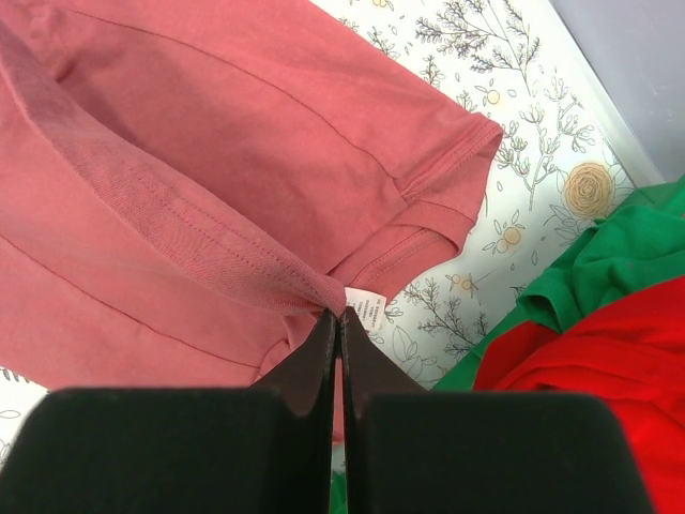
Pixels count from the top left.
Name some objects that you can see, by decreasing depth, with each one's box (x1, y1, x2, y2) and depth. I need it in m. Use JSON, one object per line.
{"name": "green cloth", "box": [433, 177, 685, 391], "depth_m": 0.215}
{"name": "red cloth", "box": [476, 277, 685, 514], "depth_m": 0.168}

